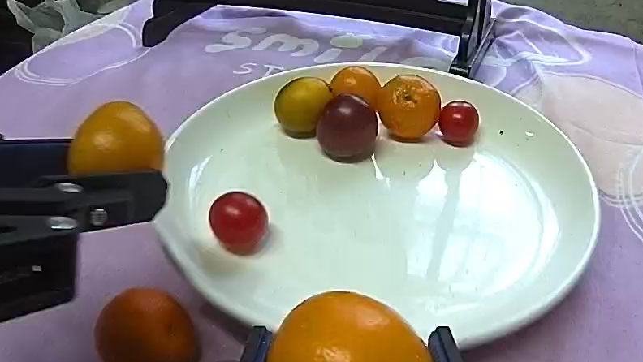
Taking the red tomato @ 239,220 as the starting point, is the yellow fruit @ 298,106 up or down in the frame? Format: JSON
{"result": "up"}

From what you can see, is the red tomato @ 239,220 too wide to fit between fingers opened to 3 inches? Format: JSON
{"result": false}

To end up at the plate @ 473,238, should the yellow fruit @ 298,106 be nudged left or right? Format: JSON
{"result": "right"}

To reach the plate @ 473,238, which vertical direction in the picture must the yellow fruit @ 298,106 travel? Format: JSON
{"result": "down"}

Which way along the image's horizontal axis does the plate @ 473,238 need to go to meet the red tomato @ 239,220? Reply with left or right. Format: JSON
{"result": "left"}

